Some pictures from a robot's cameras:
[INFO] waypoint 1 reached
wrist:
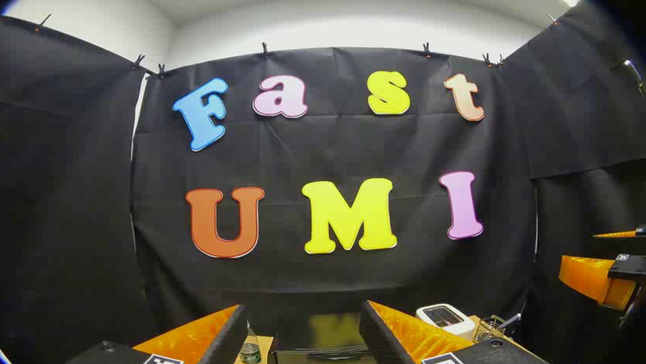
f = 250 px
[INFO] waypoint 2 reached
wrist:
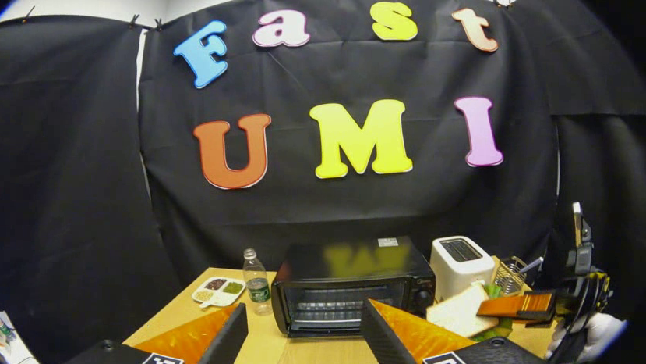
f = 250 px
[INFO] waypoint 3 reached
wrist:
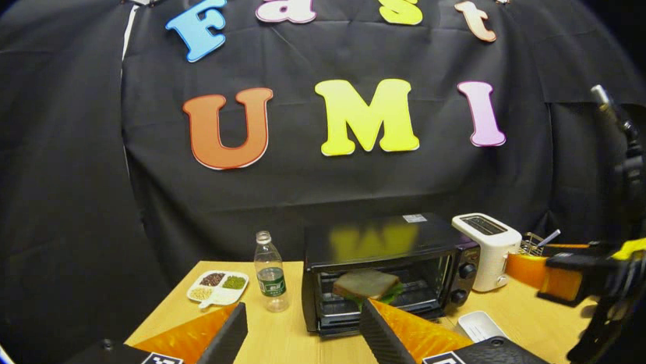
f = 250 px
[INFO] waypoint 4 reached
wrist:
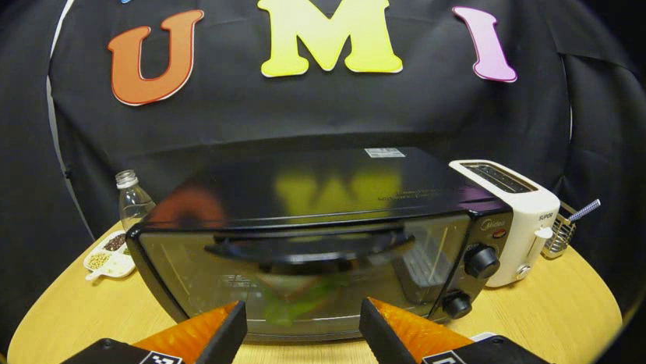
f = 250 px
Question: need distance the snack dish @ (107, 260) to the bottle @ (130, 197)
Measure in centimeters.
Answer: Around 23.2 cm

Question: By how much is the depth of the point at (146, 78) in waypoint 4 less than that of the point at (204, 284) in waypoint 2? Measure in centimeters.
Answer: 21.2 cm

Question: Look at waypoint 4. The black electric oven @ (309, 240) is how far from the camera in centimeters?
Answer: Around 15.5 cm

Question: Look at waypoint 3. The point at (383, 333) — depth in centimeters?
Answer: Around 9.8 cm

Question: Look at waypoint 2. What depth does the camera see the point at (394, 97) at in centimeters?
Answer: Around 83.0 cm

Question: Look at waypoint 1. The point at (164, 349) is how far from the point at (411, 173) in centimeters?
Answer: Around 95.6 cm

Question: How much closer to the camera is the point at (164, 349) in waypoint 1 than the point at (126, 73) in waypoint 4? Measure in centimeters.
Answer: 38.7 cm

